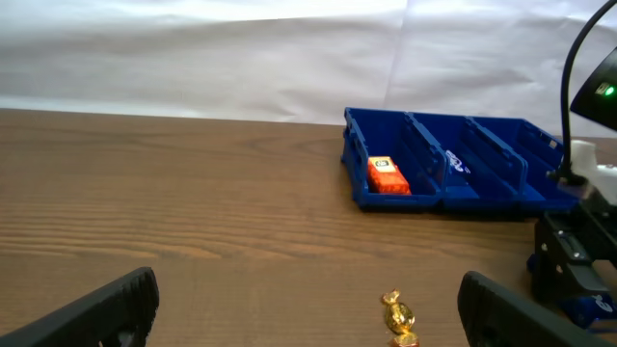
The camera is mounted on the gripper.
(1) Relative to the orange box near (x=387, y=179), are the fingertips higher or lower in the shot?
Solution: lower
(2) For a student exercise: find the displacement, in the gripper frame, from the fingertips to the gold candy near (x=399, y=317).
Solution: 7.6 centimetres right, 15.4 centimetres down and 11.8 centimetres forward
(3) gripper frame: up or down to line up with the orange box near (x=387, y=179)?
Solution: down
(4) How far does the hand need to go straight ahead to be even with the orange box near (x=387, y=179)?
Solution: approx. 27.4 centimetres
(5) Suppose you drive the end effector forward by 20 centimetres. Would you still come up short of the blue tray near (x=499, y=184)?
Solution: yes
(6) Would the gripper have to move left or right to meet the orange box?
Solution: right
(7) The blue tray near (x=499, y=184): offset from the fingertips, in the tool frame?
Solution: 23.5 centimetres right, 11.6 centimetres down and 29.6 centimetres forward
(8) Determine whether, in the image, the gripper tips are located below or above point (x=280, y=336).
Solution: above
